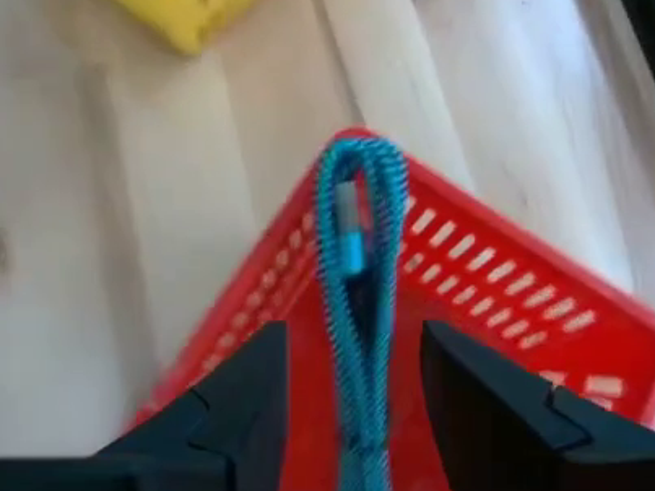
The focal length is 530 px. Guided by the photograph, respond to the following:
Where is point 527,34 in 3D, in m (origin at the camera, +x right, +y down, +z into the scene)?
(0.086, -0.090, 0.231)

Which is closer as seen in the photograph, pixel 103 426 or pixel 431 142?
pixel 103 426

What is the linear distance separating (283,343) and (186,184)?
0.388 ft

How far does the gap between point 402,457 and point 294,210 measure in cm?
9.4

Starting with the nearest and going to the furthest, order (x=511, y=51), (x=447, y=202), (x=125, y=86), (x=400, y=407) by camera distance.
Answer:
(x=447, y=202), (x=400, y=407), (x=125, y=86), (x=511, y=51)

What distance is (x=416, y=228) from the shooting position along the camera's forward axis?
0.175 meters

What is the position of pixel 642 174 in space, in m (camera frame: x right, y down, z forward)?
(0.130, -0.029, 0.220)

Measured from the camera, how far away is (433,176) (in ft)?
0.526

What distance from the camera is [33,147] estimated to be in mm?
193

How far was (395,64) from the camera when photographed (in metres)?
0.219

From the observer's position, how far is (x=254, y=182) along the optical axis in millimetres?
200

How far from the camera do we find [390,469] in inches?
6.94

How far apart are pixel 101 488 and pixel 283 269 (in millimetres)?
126

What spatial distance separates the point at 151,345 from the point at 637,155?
0.207 metres

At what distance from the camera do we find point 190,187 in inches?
7.73

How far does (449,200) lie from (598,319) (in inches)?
2.19

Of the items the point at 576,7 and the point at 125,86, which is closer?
the point at 125,86

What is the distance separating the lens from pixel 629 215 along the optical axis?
0.215 meters

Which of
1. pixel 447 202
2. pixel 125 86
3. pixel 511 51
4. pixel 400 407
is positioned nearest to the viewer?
pixel 447 202

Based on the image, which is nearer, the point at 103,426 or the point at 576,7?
the point at 103,426

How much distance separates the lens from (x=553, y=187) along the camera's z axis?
0.701 ft

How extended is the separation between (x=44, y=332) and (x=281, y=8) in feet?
0.508

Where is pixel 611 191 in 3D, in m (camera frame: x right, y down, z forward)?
(0.115, -0.022, 0.217)
